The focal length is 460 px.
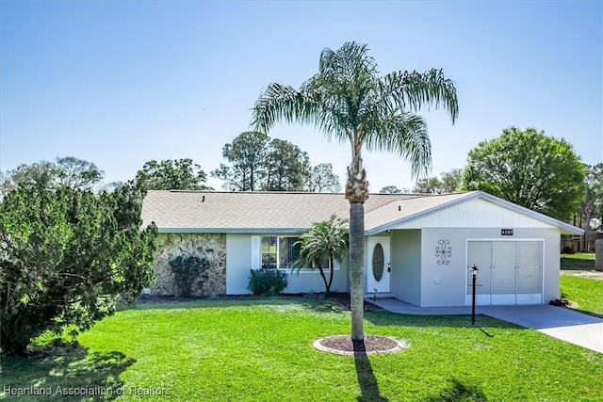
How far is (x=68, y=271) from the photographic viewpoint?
23.7 ft

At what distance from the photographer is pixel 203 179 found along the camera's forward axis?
42.5 metres

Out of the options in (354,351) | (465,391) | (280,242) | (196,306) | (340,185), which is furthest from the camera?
(340,185)

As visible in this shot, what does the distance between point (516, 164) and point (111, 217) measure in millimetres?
28423

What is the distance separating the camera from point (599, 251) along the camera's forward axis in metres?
23.3

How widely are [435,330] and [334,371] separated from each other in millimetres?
3606

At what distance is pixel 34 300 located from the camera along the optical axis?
7.15 meters

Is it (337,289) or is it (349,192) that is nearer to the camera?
(349,192)

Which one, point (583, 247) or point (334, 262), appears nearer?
point (334, 262)

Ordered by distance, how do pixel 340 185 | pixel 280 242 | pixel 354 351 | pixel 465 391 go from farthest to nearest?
pixel 340 185 → pixel 280 242 → pixel 354 351 → pixel 465 391

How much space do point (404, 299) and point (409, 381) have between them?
25.0 feet

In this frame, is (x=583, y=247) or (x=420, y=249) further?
(x=583, y=247)

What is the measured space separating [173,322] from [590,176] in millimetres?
72410

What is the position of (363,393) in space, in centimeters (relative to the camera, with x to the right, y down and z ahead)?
(83, 260, 618)

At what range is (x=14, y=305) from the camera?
6789 mm

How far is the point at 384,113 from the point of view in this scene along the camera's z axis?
8.89m

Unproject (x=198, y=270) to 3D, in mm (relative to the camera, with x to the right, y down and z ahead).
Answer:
(-3342, 2259, 14875)

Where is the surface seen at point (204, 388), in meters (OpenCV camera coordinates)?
(-1.32, 2.56, 6.27)

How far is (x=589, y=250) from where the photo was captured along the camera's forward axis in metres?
35.7

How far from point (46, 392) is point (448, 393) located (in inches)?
211

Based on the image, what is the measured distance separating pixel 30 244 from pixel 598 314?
13057mm

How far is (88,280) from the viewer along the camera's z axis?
23.9 ft

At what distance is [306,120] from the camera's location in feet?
29.9
